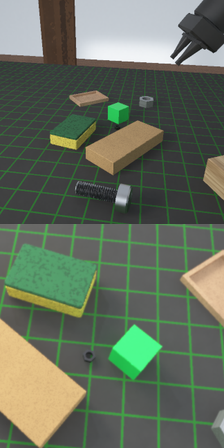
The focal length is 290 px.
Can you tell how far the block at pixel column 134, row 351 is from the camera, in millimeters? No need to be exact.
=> 308 mm.
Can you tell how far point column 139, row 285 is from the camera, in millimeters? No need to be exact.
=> 383 mm.
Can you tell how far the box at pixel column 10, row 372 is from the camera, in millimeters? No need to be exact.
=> 291 mm.
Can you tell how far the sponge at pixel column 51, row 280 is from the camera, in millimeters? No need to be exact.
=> 336 mm.
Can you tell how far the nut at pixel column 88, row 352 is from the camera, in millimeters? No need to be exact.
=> 336 mm.
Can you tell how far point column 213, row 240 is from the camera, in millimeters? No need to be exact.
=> 428 mm.
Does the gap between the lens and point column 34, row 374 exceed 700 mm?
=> No.
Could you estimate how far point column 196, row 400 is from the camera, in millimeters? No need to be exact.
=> 336 mm.
